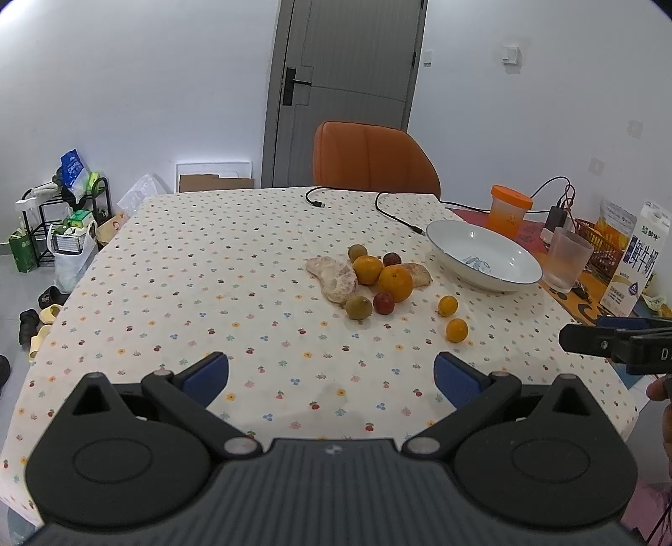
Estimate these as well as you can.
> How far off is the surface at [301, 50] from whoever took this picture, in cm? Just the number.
137.7
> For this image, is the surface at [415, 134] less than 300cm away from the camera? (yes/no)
Yes
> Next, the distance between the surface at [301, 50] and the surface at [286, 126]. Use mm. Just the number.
467
